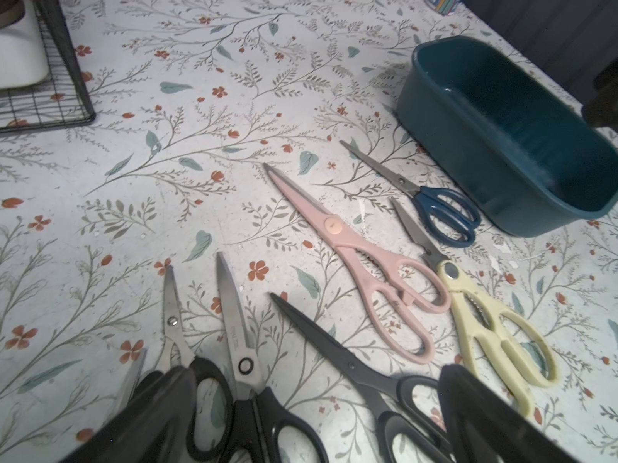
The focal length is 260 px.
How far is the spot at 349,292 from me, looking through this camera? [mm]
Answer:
216 millimetres
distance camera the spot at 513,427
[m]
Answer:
0.063 metres
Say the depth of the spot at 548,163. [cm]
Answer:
32.4 centimetres
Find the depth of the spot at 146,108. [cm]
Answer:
25.9 centimetres
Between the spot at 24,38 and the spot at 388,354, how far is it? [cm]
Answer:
35.8 centimetres
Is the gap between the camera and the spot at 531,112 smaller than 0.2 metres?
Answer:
no
